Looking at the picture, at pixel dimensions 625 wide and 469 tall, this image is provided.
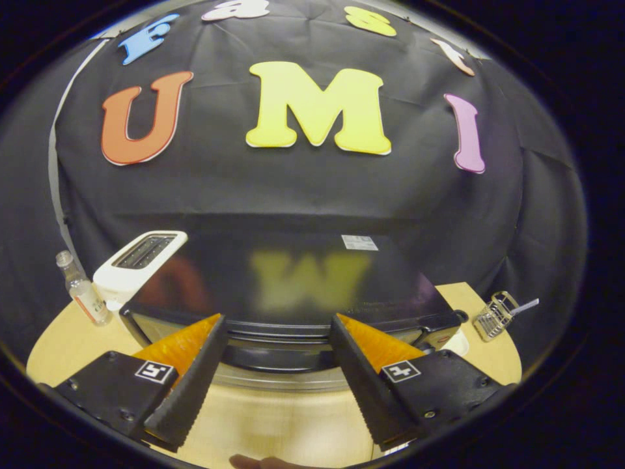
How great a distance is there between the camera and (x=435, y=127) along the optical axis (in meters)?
0.522

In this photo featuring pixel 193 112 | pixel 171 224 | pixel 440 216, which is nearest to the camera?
pixel 193 112

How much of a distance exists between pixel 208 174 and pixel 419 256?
30.67 inches

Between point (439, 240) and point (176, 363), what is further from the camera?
point (439, 240)

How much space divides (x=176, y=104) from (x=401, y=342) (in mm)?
738

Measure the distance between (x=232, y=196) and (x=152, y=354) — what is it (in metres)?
0.545

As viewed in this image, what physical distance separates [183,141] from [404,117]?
0.680m

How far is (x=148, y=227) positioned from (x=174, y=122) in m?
0.409

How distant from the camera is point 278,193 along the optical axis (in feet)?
1.860

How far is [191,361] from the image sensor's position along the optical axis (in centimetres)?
7.2

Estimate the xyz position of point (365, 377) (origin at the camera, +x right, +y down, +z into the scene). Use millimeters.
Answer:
(29, 76, 74)

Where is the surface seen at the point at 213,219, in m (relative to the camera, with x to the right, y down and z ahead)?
(-0.291, -0.051, 0.570)

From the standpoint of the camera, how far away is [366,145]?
1.763 ft

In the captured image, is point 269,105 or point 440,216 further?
point 440,216

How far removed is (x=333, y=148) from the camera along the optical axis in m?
0.533

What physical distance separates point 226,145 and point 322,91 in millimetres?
334

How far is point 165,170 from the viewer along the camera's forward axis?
489 mm

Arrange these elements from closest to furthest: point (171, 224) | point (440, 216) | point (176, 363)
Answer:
point (176, 363) → point (171, 224) → point (440, 216)

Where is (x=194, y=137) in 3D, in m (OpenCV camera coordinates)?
(-0.324, -0.324, 0.467)

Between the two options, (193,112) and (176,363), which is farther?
(193,112)

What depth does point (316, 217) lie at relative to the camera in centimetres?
60.7

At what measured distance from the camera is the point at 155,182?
49.6 centimetres

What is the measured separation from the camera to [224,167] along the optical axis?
519mm
